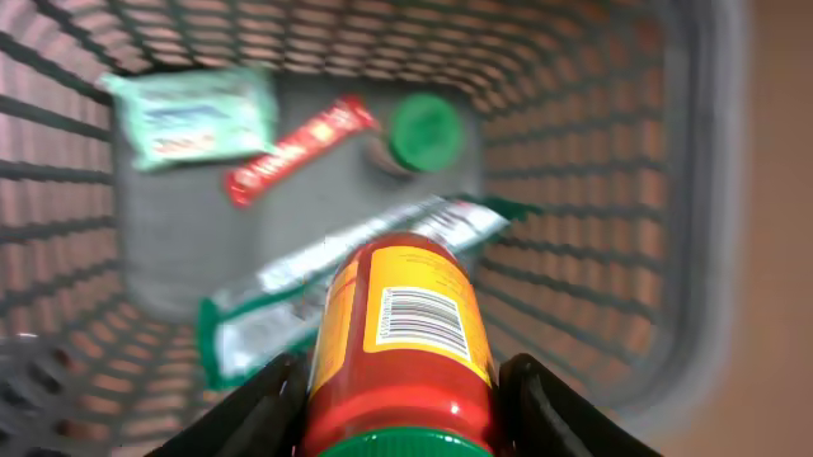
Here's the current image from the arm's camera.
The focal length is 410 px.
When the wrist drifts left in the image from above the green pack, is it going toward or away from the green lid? away from
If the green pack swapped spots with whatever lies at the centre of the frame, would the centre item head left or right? left
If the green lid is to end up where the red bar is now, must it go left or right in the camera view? left
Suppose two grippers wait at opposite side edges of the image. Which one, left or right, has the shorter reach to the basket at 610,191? right
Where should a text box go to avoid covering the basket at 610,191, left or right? left
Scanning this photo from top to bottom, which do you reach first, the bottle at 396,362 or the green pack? the green pack
